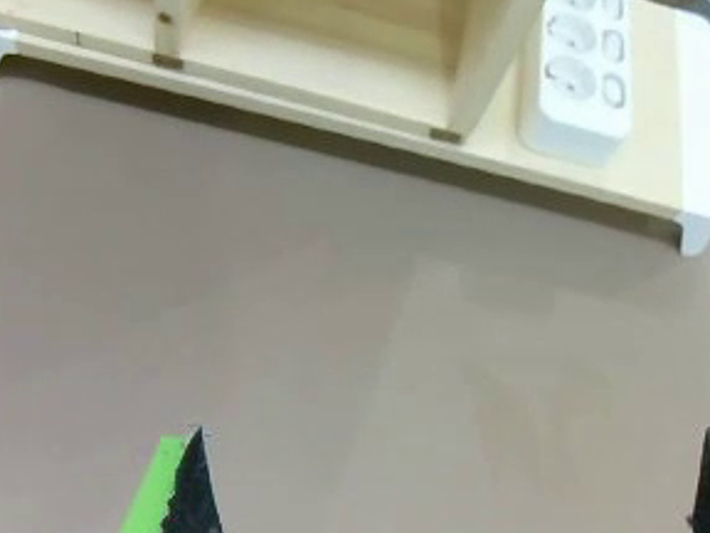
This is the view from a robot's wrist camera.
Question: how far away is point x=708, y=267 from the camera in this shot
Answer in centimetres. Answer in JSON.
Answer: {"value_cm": 65.2}

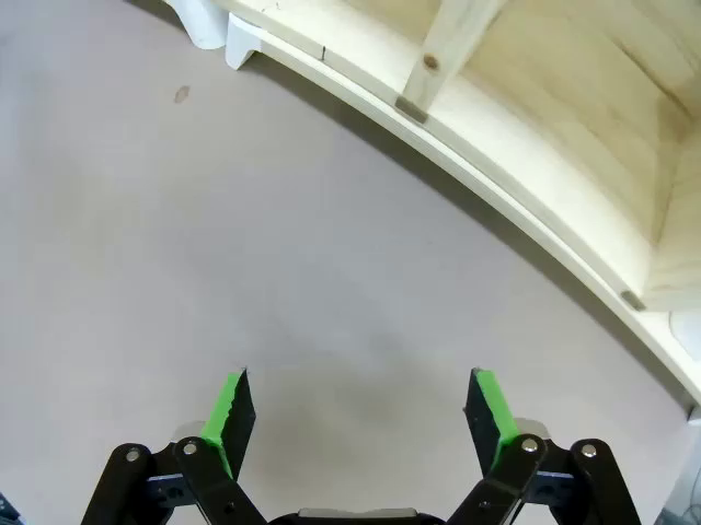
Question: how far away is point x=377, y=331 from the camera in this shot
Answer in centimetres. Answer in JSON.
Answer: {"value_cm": 25.4}

